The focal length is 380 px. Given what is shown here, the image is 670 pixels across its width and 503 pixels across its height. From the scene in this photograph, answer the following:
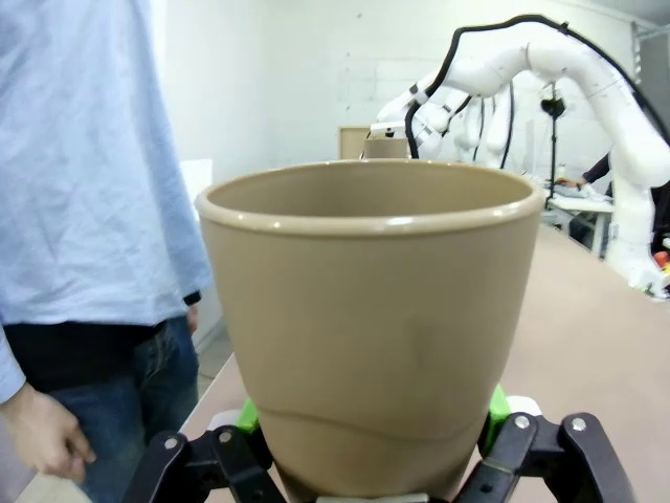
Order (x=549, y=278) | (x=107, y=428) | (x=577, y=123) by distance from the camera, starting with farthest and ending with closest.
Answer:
1. (x=577, y=123)
2. (x=549, y=278)
3. (x=107, y=428)

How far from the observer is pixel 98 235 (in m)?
0.326

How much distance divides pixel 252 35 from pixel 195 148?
1.443 m

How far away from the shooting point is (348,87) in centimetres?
337.9

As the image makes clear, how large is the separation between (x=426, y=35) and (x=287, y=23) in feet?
4.393

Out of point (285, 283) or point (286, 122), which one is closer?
point (285, 283)

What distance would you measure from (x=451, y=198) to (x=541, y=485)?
22.1 cm

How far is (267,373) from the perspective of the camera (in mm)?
74

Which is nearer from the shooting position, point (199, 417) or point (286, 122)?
point (199, 417)

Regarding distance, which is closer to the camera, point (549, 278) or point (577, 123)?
point (549, 278)

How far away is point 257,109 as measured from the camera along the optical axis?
3.079 m

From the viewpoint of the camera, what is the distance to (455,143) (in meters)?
2.754

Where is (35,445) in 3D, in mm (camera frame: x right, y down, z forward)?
(-322, 202, 276)

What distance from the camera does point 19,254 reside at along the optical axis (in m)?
0.282

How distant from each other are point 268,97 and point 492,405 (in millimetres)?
3667

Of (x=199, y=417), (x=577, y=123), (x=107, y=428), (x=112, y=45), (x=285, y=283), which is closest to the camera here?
(x=285, y=283)

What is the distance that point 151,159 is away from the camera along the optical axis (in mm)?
430

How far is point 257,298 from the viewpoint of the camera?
0.213 ft

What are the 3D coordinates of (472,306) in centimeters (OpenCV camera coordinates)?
(2.3, 0.8, 6.2)

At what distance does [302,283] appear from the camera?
59mm

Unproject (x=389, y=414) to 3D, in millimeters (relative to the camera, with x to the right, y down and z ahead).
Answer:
(11, 31, 70)

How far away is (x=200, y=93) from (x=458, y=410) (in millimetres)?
2354

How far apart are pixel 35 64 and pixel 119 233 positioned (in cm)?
20.2
